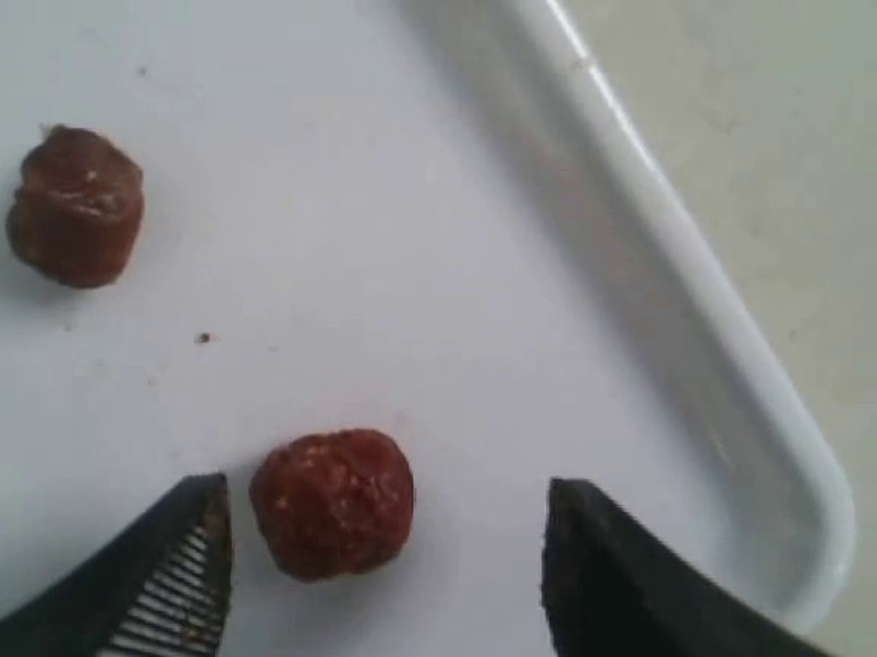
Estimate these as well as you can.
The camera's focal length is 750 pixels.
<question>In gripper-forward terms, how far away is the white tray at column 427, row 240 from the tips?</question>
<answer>0.030 metres in the pointing direction.</answer>
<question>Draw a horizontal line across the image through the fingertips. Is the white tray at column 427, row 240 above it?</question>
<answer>Yes.</answer>
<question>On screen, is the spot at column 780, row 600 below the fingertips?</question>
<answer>Yes.</answer>
